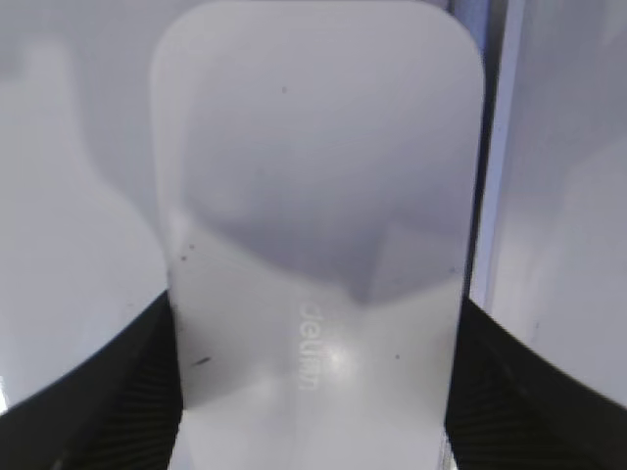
What's the distance to the eraser seen at (313, 196) from the camera position? Answer in a sentence.
The distance from the camera to the eraser seen at (313, 196) is 9.1 centimeters.

What's the distance to the point at (538, 36) from the camera position? Answer in a sentence.
The distance from the camera to the point at (538, 36) is 12.6 centimeters.

What's the distance to the point at (29, 59) from the camera position? Answer in a sentence.
The distance from the camera to the point at (29, 59) is 10.9 centimeters.

What's the distance to the point at (508, 317) from the camera position? Answer in a sentence.
The distance from the camera to the point at (508, 317) is 16.2 centimeters.

What's the distance to the point at (30, 238) from the camera position? Answer in a sentence.
The distance from the camera to the point at (30, 238) is 12.5 centimeters.

What's the distance to the point at (367, 62) from the camera position? Answer in a sentence.
The distance from the camera to the point at (367, 62) is 8.4 centimeters.

